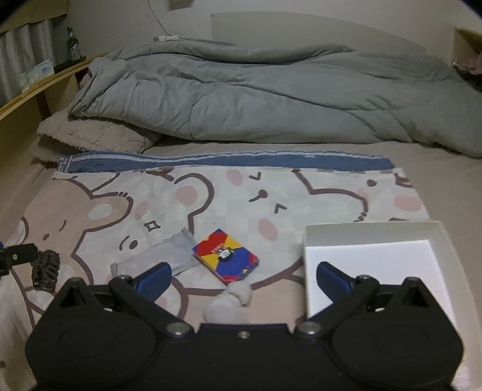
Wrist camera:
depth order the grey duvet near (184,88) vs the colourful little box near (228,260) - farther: the grey duvet
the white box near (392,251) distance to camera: 32 cm
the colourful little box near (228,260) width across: 6 cm
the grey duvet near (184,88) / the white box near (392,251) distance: 68 cm
